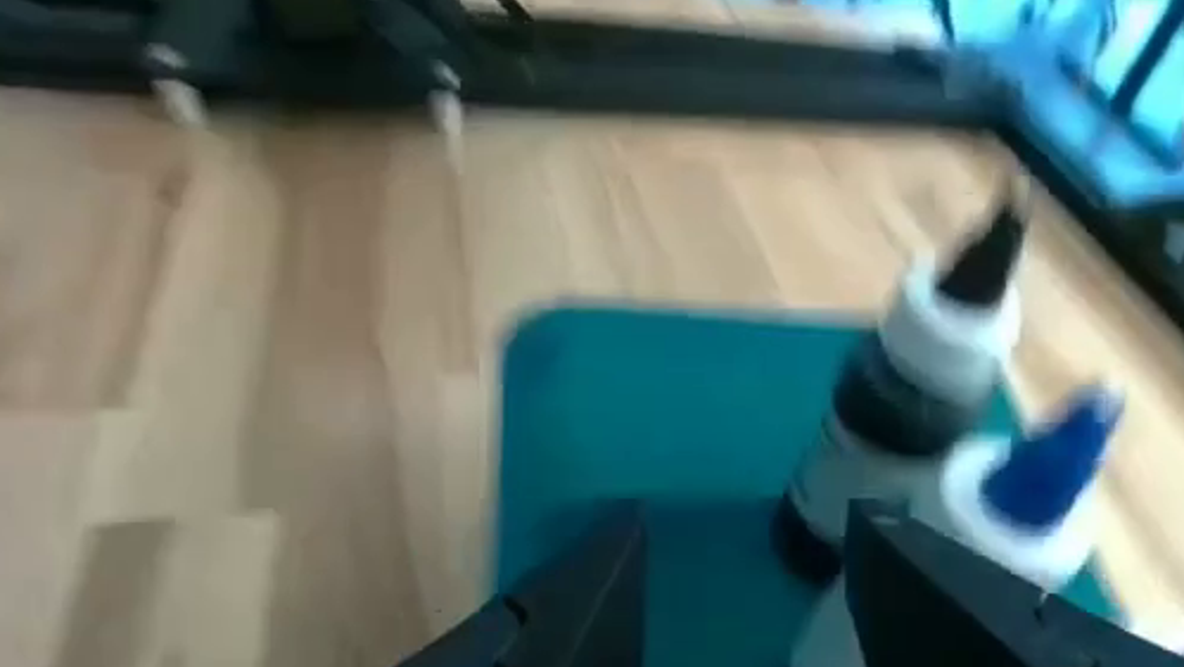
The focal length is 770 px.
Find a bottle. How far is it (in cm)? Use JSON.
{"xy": [919, 378], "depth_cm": 16.7}
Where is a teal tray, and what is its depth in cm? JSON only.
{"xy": [660, 402], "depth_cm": 21.0}
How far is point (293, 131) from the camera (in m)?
0.325
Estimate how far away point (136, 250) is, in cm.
26.2
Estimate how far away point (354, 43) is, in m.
0.334
